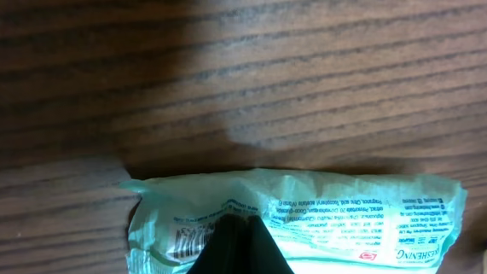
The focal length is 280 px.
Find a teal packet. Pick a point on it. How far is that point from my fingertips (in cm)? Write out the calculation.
Where the fingertips would meet: pixel (238, 228), depth ≈ 9.5 cm
Teal packet: pixel (364, 229), depth ≈ 9.6 cm
Forward = object depth - fingertip depth = 9.6 - 9.5 = 0.1 cm
Right of the fingertips ≈ 4.4 cm
Down from the fingertips ≈ 0.1 cm
Straight-line distance = √(forward² + right² + down²) = √(0.1² + 4.4² + 0.1²) = 4.4 cm
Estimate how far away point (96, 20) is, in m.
0.064
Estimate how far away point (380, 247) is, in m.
0.098
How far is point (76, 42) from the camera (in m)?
0.065
